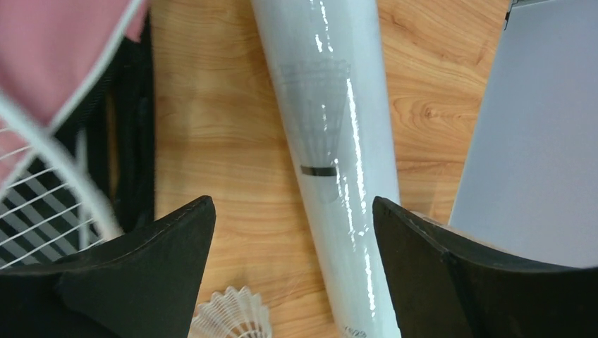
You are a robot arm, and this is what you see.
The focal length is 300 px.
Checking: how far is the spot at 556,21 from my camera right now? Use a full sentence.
Relative to the camera, the spot at 556,21 sits at a depth of 33.1 centimeters.
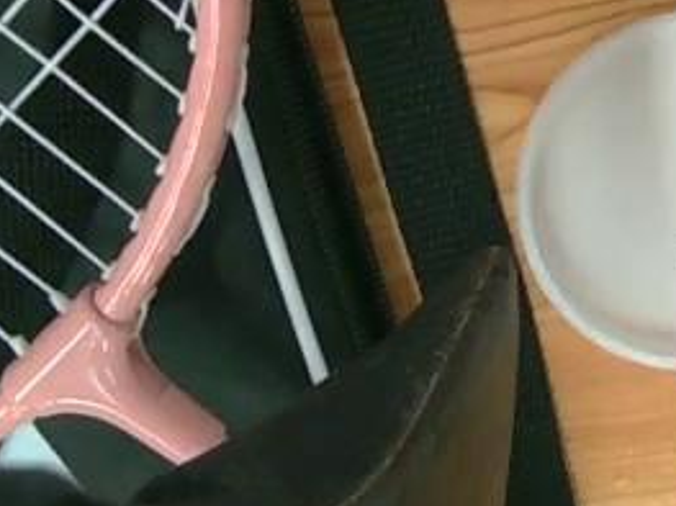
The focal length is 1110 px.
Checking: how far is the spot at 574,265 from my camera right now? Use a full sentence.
Relative to the camera, the spot at 574,265 sits at a depth of 20.2 centimeters.
